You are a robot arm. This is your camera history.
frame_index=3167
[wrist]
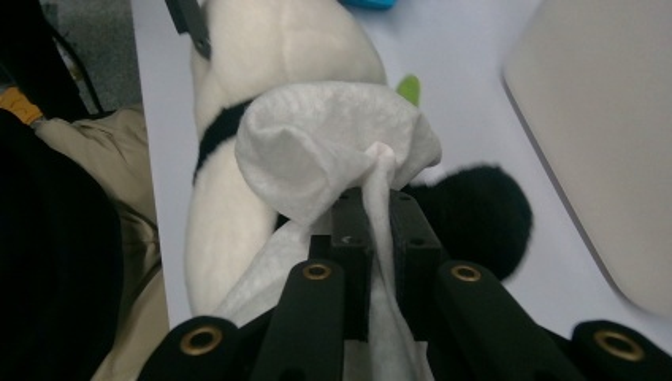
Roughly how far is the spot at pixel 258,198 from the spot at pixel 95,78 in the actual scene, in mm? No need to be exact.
It's about 1304 mm.
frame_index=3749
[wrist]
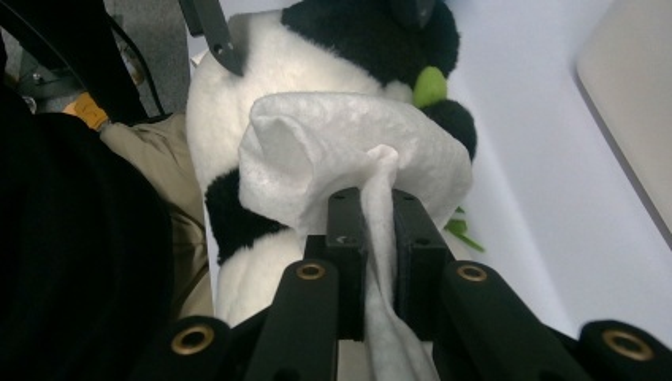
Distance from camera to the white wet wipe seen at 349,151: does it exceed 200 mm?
no
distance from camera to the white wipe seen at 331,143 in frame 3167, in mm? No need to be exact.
101 mm.
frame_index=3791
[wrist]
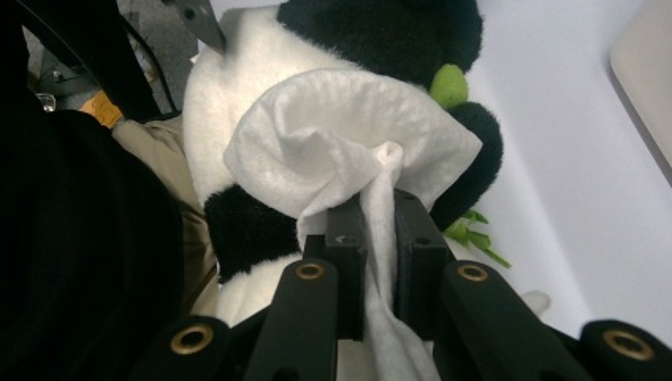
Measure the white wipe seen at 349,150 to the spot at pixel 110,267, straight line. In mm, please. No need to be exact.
It's about 278 mm.
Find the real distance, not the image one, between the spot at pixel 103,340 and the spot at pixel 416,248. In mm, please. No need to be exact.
Just about 296 mm.
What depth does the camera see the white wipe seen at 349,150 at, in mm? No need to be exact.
91 mm from the camera.
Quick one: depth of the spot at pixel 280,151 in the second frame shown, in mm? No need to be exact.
Somewhere near 97 mm.
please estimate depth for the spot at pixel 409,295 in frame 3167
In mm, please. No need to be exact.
Around 77 mm.
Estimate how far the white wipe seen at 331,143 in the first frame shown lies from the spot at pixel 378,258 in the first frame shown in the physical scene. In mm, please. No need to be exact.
The distance is about 35 mm.
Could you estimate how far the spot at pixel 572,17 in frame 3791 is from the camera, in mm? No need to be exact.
289 mm or so.
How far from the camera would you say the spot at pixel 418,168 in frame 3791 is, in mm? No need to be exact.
About 109 mm from the camera.
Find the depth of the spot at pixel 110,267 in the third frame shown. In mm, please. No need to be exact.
The spot at pixel 110,267 in the third frame shown sits about 282 mm away.
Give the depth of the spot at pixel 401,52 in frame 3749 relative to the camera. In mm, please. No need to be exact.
Depth: 142 mm.
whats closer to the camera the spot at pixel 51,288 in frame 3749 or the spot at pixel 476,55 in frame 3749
The spot at pixel 51,288 in frame 3749 is nearer the lens.
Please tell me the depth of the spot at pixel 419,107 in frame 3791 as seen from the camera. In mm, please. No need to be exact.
Maybe 95 mm.
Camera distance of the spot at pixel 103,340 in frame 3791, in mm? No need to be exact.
267 mm or so.
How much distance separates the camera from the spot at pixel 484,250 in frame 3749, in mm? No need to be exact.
That's 234 mm.
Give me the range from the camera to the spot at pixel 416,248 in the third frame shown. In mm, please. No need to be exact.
Around 74 mm.
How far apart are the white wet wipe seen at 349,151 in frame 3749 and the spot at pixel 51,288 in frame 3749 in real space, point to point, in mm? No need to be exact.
284 mm or so.
